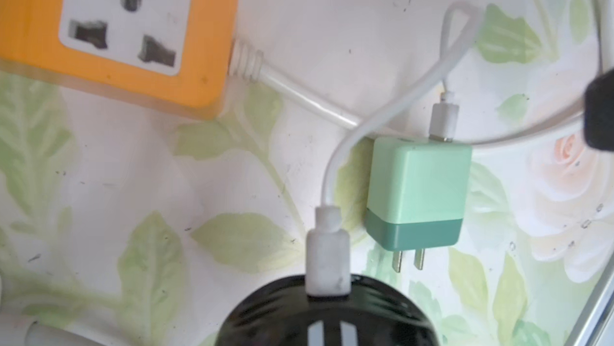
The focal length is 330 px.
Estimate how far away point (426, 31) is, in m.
0.162
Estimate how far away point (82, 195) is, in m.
0.129
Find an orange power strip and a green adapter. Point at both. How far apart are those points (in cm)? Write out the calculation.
Orange power strip: pixel (96, 10), depth ~ 9.9 cm
Green adapter: pixel (417, 193), depth ~ 14.3 cm
Difference across the image ~ 12.0 cm
Depth difference = 14.3 - 9.9 = 4.4 cm
Distance = sqrt(difference across the image**2 + depth difference**2) = sqrt(12.0**2 + 4.4**2) = 12.8 cm
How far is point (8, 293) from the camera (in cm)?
12.5
